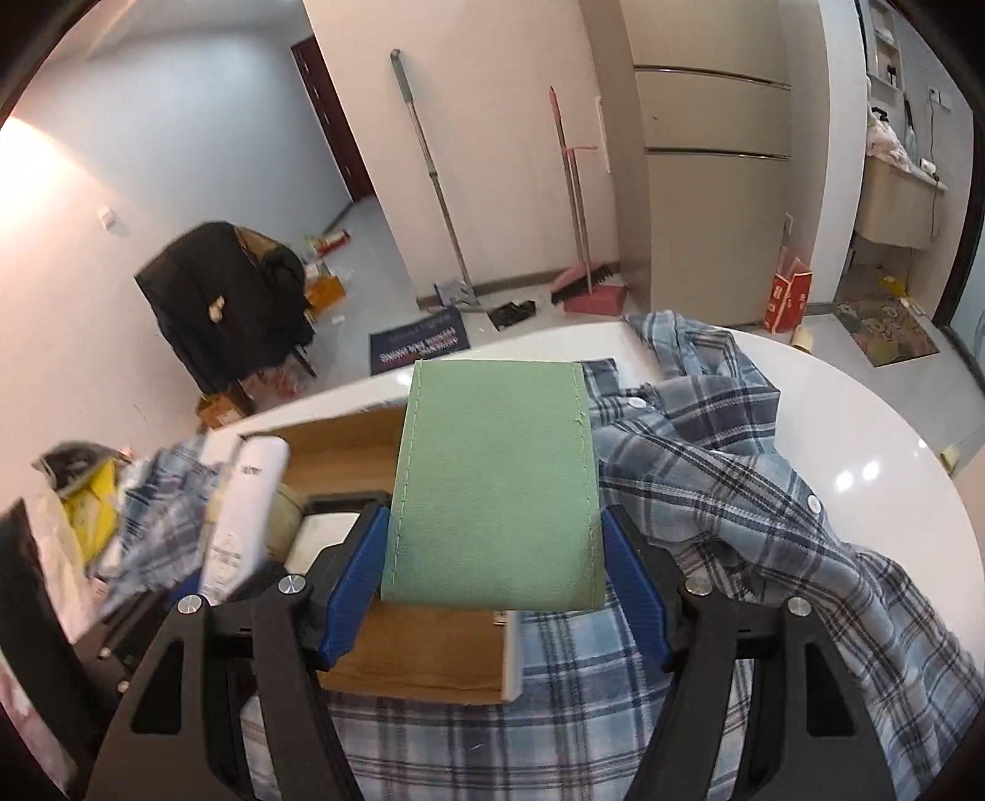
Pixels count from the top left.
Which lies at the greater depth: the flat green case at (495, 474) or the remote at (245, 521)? Of the flat green case at (495, 474) and the remote at (245, 521), the camera is farther from the remote.
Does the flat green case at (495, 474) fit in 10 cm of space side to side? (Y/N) Y.
